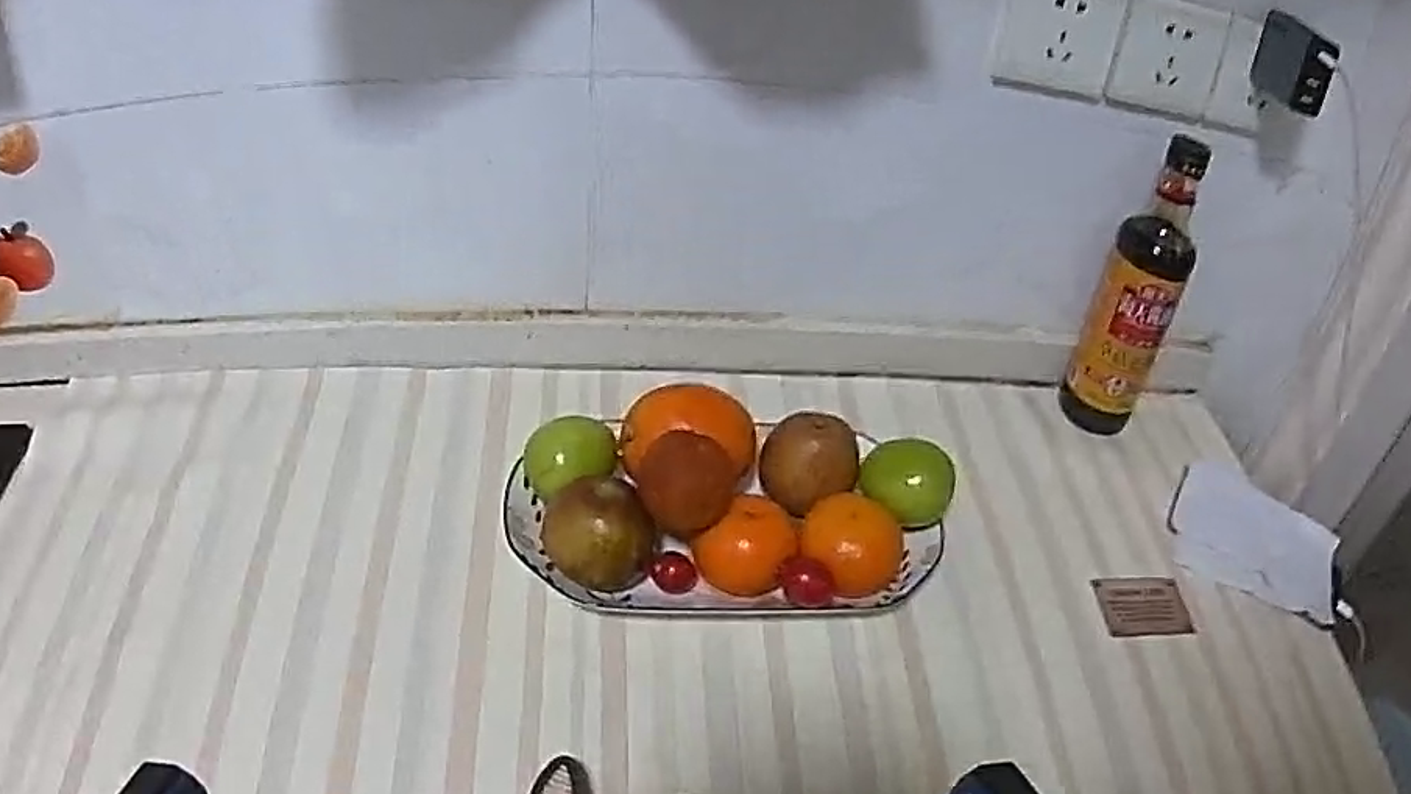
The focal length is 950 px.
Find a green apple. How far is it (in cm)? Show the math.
Location: (569, 448)
Opposite edges: (523, 471), (613, 432)
Size in pixels = sqrt((613 - 523)^2 + (471 - 432)^2) = 98 px
Actual size ≈ 5.9 cm
Distance = focal length * actual size / size in pixels = 950 * 5.9 / 98 = 57.2 cm
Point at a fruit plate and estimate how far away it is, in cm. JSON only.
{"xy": [925, 546], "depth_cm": 56.0}
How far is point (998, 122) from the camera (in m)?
0.558
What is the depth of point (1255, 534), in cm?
56.8
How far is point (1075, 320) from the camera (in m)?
0.678
